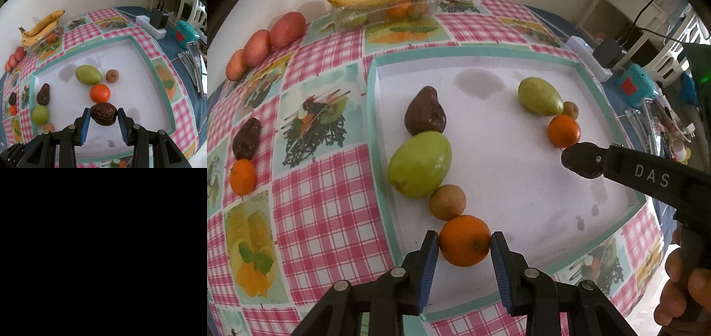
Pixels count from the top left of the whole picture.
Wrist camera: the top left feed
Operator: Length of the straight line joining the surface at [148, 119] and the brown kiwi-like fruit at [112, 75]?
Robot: 0.109 metres
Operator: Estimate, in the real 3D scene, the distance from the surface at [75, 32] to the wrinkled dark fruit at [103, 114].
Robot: 0.292 metres
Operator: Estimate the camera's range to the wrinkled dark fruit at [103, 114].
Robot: 0.104 metres
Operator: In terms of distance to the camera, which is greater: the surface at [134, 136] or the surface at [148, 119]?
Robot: the surface at [148, 119]
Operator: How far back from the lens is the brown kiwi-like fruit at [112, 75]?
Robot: 0.158 metres
